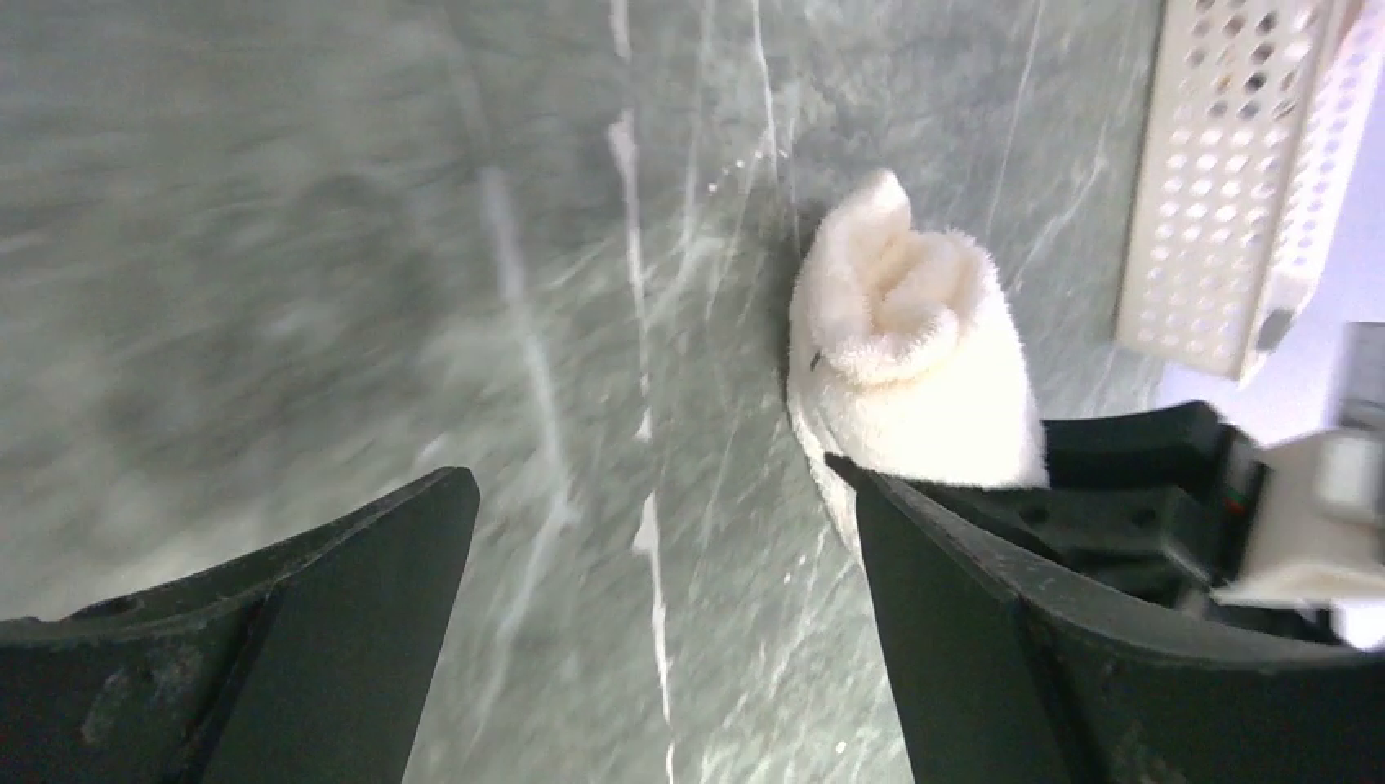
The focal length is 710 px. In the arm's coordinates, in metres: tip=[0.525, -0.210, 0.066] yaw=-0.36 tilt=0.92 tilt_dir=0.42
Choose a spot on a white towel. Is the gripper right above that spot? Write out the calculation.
White towel: at (910, 396)
Where the gripper would land: (525, 415)
Gap right in the picture: about 0.094 m
Gap up in the picture: about 0.000 m
Picture right, in the arm's axes = (cos(yaw), sin(yaw)) = (cos(-0.36), sin(-0.36)) = (0.936, -0.352)
Picture up, in the arm's axes = (-sin(yaw), cos(yaw)) = (0.352, 0.936)
Move = gap right * picture right + gap up * picture up = 0.094 * (0.936, -0.352) + 0.000 * (0.352, 0.936) = (0.088, -0.033) m
Target = tip + move = (0.525, -0.210) + (0.088, -0.033) = (0.613, -0.243) m
Distance to move = sqrt(0.088^2 + (-0.033)^2) = 0.094 m
Lined up (within 0.02 m)? 0.094 >= 0.02, so no
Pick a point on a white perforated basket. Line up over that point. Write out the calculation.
White perforated basket: at (1266, 72)
Where the gripper would land: (525, 415)
Gap right in the picture: about 0.433 m
Gap up in the picture: about 0.122 m
Picture right, in the arm's axes = (cos(yaw), sin(yaw)) = (cos(-0.36), sin(-0.36)) = (0.936, -0.352)
Picture up, in the arm's axes = (-sin(yaw), cos(yaw)) = (0.352, 0.936)
Move = gap right * picture right + gap up * picture up = 0.433 * (0.936, -0.352) + 0.122 * (0.352, 0.936) = (0.448, -0.038) m
Target = tip + move = (0.525, -0.210) + (0.448, -0.038) = (0.973, -0.248) m
Distance to move = sqrt(0.448^2 + (-0.038)^2) = 0.450 m
Lined up already (within 0.02 m)? 0.450 >= 0.02, so no
